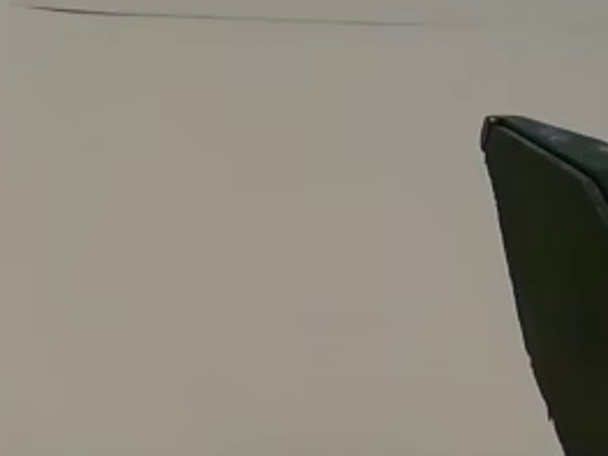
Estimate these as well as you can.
How far off is pixel column 461, row 119 from whoever took this picture? A rough figure will do.
Answer: 367 mm
Pixel column 269, row 228 and pixel column 461, row 119: distance? A rough figure will do.
Answer: 109 mm
Estimate the camera's range to pixel column 283, row 357. A rough figure will do.
Answer: 252 mm
Pixel column 269, row 1 vs pixel column 269, row 228: is the first one nearer the camera?
Answer: nope
Does pixel column 354, row 302 lie farther from the camera than pixel column 225, row 434?
Answer: yep
